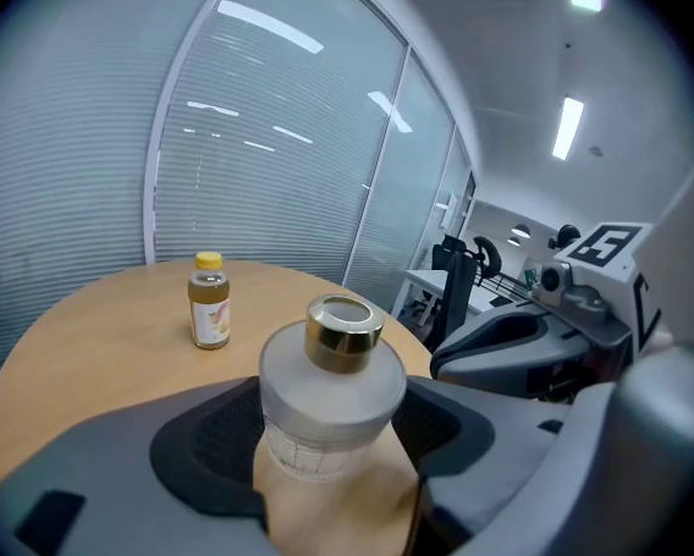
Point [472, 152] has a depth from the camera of 7.2ft.
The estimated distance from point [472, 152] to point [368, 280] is 8.5ft.
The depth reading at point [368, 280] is 5.3ft.
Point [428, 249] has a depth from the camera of 7.9ft.
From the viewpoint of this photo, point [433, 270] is 5.9ft away.
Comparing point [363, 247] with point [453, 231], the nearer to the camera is point [363, 247].
